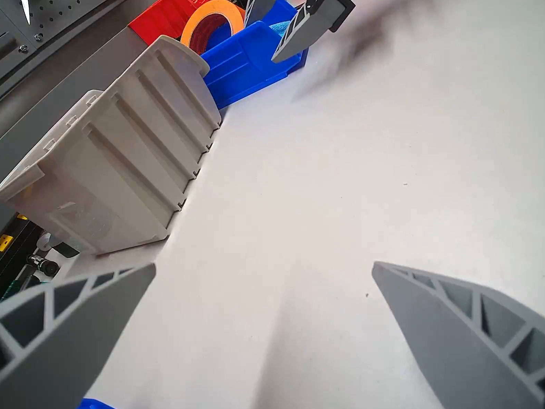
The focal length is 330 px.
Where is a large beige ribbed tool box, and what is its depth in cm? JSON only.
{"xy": [105, 179], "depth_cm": 26.2}
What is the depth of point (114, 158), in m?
0.276
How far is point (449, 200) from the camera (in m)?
0.169
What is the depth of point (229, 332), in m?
0.191
